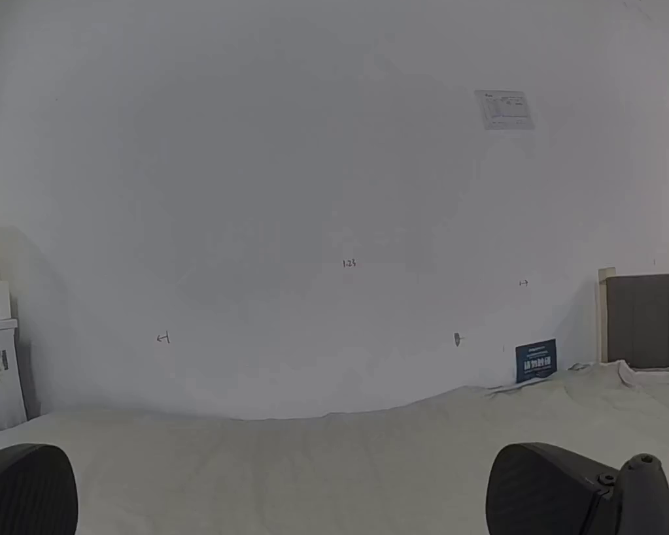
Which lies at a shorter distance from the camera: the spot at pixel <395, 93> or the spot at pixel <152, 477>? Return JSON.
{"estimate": "spot at pixel <152, 477>"}
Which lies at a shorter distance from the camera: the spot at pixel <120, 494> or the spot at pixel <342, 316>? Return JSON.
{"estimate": "spot at pixel <120, 494>"}
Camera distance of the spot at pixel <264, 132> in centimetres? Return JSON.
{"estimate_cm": 119.6}
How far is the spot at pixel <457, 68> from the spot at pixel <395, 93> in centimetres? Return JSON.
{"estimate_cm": 28.7}
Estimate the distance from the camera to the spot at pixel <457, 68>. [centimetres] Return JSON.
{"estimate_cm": 124.1}
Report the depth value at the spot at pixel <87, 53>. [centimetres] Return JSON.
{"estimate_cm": 118.2}
